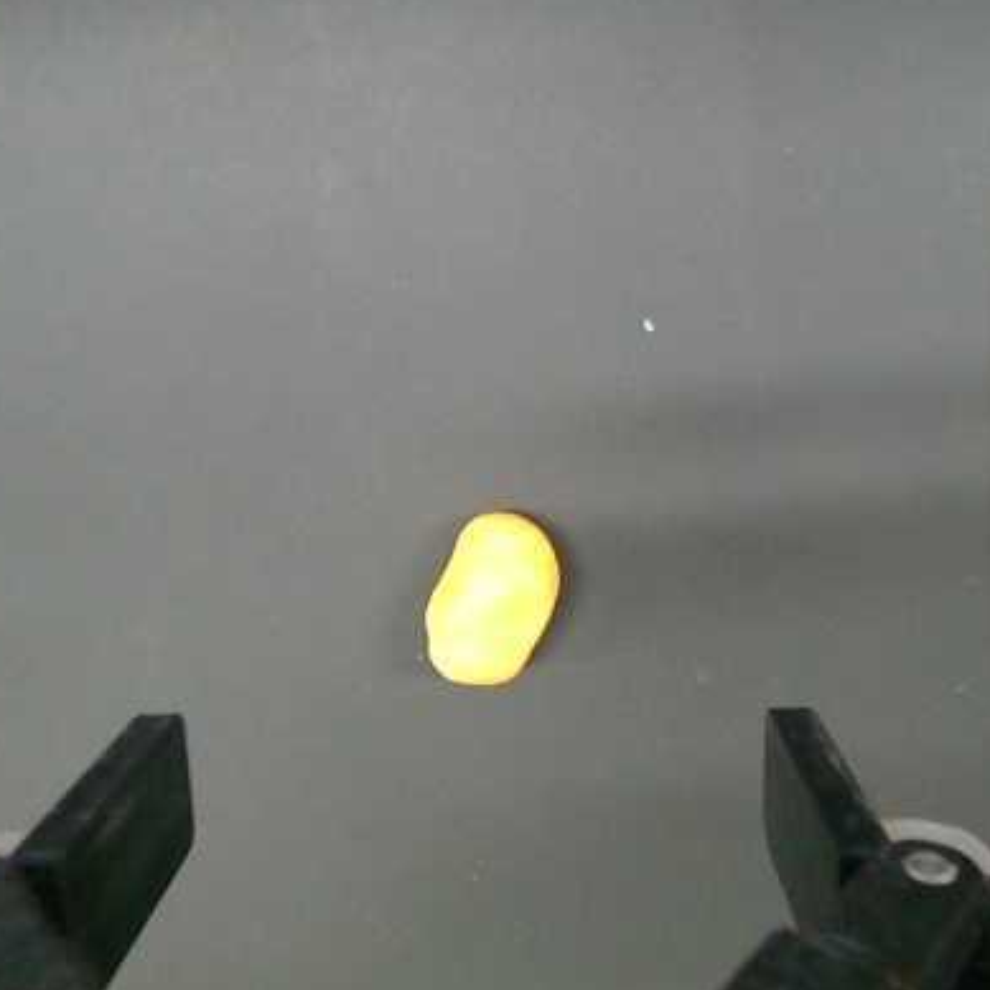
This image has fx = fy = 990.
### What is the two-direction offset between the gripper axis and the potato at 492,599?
1.6 centimetres to the left, then 6.6 centimetres down

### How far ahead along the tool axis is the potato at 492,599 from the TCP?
33.0 centimetres

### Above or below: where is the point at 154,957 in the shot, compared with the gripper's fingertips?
below

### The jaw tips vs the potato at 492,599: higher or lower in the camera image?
lower

